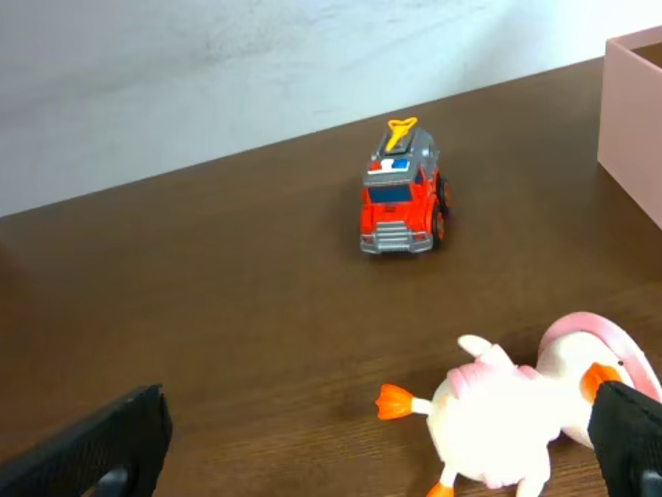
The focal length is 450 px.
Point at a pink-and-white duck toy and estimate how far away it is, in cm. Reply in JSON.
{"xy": [520, 407], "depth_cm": 19.2}
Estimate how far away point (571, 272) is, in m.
0.301
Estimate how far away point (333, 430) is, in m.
0.253
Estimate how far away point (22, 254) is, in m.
0.527
